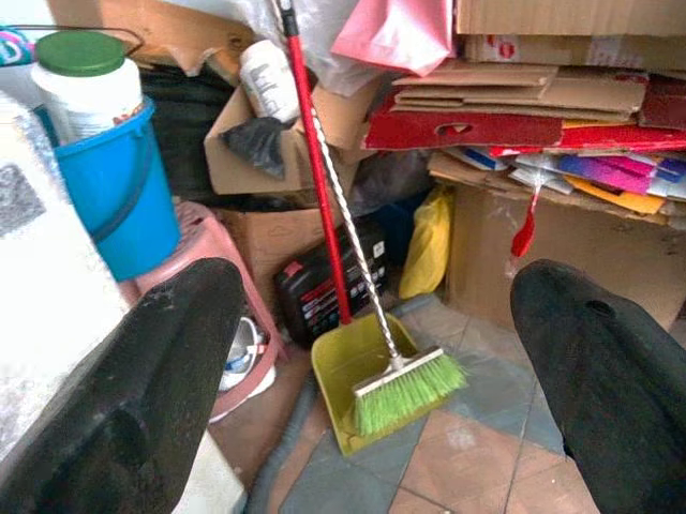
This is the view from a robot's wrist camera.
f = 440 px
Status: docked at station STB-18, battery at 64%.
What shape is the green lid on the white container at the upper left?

Round

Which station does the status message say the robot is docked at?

STB-18

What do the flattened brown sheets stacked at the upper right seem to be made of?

Cardboard

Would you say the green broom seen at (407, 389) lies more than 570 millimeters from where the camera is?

Yes

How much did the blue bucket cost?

I can't tell the blue bucket's price from the photo.

